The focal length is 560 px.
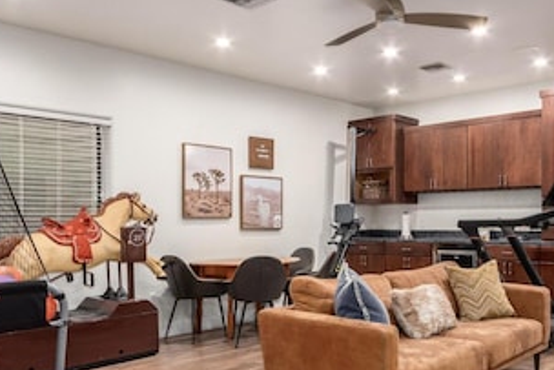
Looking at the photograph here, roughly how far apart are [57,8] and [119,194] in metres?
1.67

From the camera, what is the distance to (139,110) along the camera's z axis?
18.9ft

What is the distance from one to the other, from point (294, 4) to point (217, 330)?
352cm

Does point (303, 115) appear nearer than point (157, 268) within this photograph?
No

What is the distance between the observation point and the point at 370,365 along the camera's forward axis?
104 inches

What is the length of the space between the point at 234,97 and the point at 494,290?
375 centimetres

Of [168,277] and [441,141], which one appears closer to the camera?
[168,277]

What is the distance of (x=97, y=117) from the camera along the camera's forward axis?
548 cm

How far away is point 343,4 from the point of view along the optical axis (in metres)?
4.40

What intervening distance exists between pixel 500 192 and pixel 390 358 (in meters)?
4.85

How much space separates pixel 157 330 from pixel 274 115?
310cm

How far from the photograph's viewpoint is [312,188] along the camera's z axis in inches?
292

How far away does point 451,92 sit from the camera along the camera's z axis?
7241 mm

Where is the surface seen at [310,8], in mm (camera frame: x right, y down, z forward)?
(278, -1375, 4498)

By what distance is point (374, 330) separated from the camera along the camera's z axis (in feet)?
8.70

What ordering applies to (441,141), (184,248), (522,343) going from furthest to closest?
1. (441,141)
2. (184,248)
3. (522,343)

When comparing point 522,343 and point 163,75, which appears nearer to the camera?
point 522,343

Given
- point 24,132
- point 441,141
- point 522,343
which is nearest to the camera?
point 522,343

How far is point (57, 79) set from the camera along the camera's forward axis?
17.3 feet

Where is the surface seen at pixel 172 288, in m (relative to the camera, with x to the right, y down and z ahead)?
(-1.01, 1.03, 5.54)

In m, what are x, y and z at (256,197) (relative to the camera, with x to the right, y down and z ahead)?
(-0.23, 0.16, 6.70)

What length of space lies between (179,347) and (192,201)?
1.55 m

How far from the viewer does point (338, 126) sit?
308 inches
